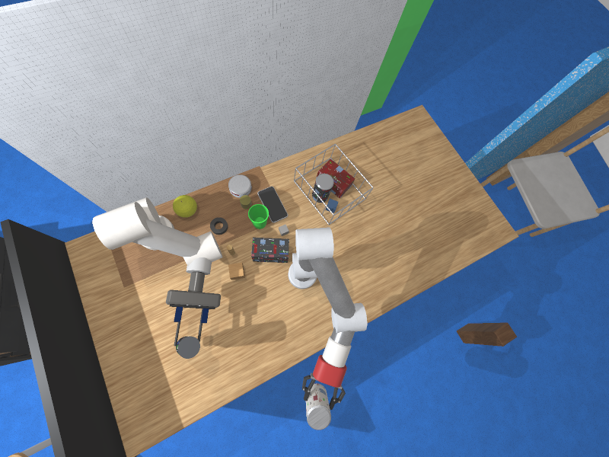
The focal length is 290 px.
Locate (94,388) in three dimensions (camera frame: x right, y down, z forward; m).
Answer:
(-0.605, 0.462, 0.839)

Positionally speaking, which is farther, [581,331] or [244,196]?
[581,331]

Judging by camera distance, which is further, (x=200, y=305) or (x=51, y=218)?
(x=51, y=218)

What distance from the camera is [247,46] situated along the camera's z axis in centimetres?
106.0

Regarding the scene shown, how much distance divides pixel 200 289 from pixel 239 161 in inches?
39.58

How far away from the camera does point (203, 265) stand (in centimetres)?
87.7

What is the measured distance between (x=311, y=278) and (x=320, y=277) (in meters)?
0.269

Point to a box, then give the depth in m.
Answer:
(270, 250), 0.983 m

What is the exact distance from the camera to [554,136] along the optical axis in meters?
1.699

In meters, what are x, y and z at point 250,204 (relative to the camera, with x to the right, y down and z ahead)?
(-0.204, -0.090, 1.091)

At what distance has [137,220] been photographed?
2.357ft

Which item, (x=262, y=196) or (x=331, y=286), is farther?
(x=262, y=196)

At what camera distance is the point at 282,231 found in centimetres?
106.4

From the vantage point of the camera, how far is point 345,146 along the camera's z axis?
49.01 inches

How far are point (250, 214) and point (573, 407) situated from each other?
2260 millimetres

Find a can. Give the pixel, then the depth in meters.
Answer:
[323,187], 1.034 meters

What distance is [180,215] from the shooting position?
3.373ft

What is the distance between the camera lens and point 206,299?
0.861 meters

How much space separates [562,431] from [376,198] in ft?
6.138
